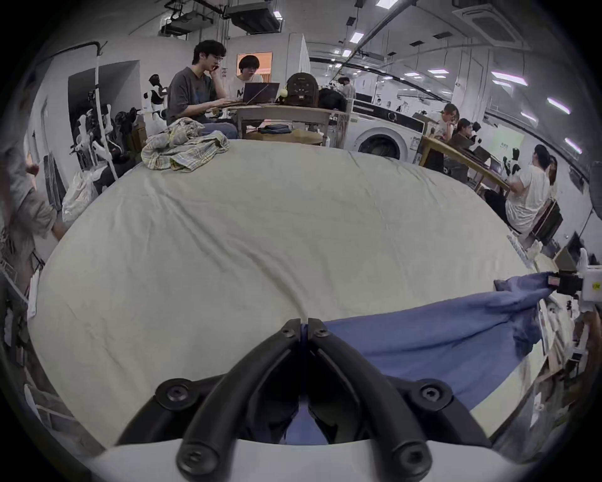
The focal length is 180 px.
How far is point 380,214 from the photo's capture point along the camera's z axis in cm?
39.7

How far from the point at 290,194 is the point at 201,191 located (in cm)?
22.5

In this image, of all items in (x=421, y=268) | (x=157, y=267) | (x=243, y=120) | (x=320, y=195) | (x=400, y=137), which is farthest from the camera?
(x=243, y=120)

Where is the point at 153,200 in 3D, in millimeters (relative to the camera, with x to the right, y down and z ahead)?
(-380, -105, 348)

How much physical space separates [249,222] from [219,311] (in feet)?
0.576

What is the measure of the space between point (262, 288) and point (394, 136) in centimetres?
137.9

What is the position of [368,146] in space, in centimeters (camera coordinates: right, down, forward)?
(50.2, -71.3, 115.4)

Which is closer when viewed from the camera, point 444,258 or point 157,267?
point 157,267

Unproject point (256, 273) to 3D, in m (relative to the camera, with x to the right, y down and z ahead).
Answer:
(-0.064, 0.046, 0.251)

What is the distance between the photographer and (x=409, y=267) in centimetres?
28.7

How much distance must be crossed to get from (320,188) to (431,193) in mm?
470

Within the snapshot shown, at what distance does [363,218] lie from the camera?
375mm

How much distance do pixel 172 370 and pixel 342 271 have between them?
0.275m

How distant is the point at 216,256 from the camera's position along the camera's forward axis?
261 mm

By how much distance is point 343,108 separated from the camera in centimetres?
107.0

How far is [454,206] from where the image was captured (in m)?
0.523

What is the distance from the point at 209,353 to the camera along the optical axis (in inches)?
6.46

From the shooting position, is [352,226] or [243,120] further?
[243,120]

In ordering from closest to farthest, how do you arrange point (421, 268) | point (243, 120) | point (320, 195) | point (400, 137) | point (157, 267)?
point (157, 267), point (421, 268), point (320, 195), point (400, 137), point (243, 120)

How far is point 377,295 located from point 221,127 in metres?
1.375

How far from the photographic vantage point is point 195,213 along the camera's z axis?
32.8 centimetres

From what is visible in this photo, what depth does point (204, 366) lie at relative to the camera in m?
0.152

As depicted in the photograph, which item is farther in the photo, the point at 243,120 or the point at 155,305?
the point at 243,120
